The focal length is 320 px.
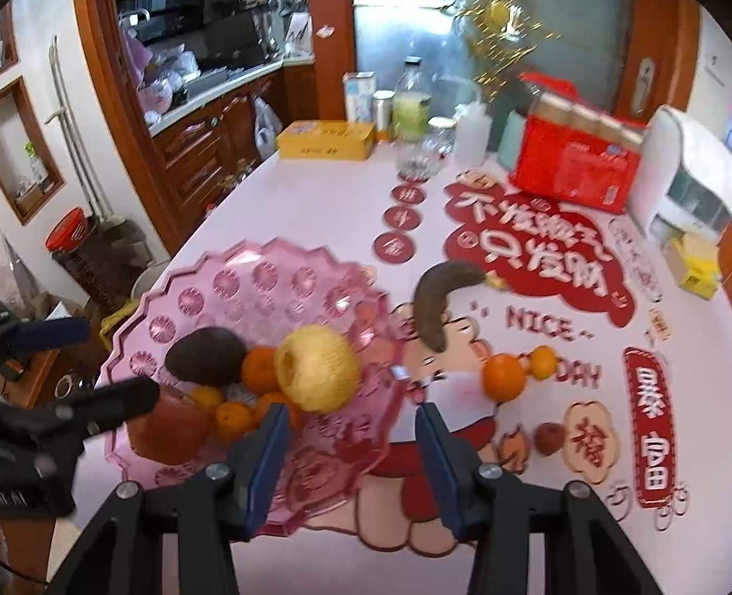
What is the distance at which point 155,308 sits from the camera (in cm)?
27.7

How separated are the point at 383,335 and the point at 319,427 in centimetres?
9.5

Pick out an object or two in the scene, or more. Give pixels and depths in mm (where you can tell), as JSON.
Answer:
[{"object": "red carton", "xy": [574, 167], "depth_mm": 450}, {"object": "bottle", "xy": [408, 108], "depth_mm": 532}, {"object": "dark banana", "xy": [436, 301], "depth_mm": 320}, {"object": "glass", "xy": [421, 159]}, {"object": "white appliance", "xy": [687, 178]}, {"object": "small red fruit", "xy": [548, 436], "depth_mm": 228}]

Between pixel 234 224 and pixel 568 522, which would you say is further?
pixel 234 224

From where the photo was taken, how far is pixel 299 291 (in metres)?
0.31

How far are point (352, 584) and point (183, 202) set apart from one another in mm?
1480

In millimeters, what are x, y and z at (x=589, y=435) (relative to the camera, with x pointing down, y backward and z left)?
(135, -245, -235)

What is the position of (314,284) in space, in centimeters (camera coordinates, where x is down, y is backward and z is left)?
(-1.3, -30.7, 5.0)

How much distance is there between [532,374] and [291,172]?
0.51m

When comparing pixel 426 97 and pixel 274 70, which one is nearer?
pixel 426 97

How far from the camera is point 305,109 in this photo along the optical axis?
191.7cm

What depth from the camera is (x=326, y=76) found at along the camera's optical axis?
23.34 inches

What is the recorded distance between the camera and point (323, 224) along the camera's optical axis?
1.454 feet

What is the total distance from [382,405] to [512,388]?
0.415ft

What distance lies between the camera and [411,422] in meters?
0.27

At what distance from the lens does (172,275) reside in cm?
29.0

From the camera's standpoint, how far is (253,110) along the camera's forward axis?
1.55 m

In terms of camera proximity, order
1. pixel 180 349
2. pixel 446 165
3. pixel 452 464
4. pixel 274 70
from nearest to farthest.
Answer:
1. pixel 452 464
2. pixel 180 349
3. pixel 446 165
4. pixel 274 70
